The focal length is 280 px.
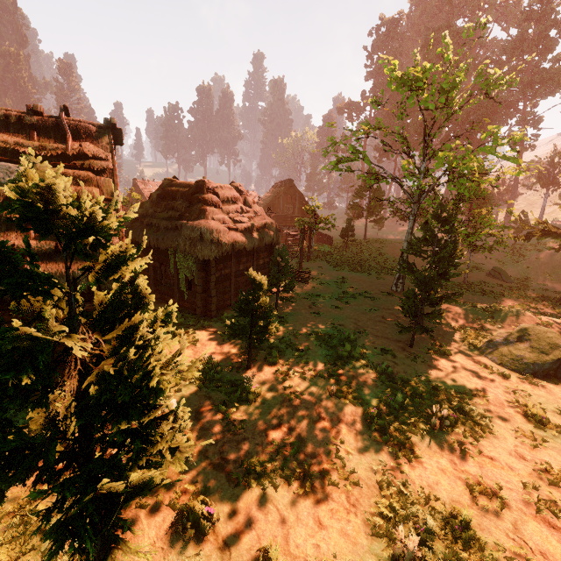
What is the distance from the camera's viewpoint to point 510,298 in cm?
1920

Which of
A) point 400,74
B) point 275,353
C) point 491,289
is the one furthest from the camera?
point 491,289

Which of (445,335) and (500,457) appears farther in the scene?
(445,335)

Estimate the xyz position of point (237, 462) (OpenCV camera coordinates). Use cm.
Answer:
(-103, 434, 669)

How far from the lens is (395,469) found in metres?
6.75

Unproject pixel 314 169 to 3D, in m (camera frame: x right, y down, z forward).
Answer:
(8.72, -28.66, 72.50)

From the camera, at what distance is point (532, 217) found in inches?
1816

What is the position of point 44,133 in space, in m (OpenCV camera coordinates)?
(-7.63, -4.74, 9.06)

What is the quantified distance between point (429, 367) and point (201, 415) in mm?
8738

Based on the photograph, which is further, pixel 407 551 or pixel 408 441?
pixel 408 441

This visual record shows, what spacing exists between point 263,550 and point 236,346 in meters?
7.10

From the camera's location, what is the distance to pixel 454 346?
12883 mm

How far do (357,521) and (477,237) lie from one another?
18.0m

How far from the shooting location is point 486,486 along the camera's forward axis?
6297mm

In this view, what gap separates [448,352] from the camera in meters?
12.0

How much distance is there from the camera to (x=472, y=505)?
19.7 feet

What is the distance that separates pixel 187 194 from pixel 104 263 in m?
11.9

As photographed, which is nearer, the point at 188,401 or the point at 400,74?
the point at 188,401

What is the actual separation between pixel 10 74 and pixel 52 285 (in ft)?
317

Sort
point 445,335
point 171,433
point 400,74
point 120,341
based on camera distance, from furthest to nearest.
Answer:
point 445,335
point 400,74
point 120,341
point 171,433

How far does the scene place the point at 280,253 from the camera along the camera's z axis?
14.1 meters

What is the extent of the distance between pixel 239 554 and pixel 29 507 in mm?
4224

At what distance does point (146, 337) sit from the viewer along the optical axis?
11.5 ft
